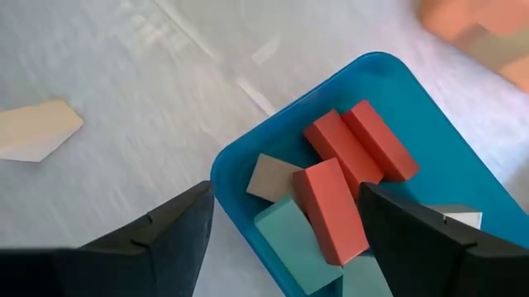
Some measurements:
Relative to the end effector, the tan block @ (x=37, y=127) falls on the left.
Ignoring sideways offset, the red bar block @ (x=326, y=199) is ahead of the fingertips along the tool axis by 4.5cm.
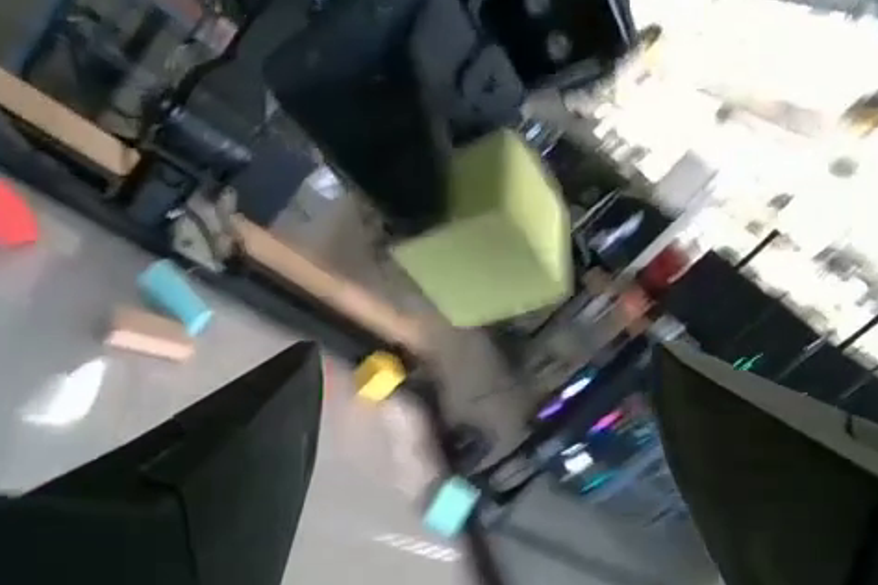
Relative to the end effector, the red block falls on the left.
Ignoring sideways offset, the red block is ahead of the fingertips along the tool axis by 30.6cm.
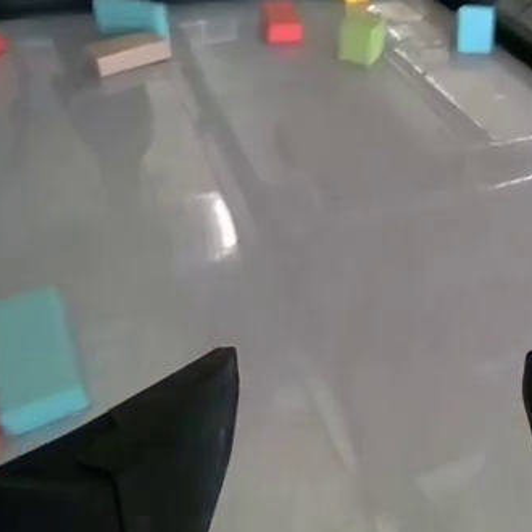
Relative to the end effector, the teal block @ (x=37, y=384) falls on the left.
Ignoring sideways offset, the teal block @ (x=37, y=384) is ahead of the fingertips along the tool axis by 8.2cm.
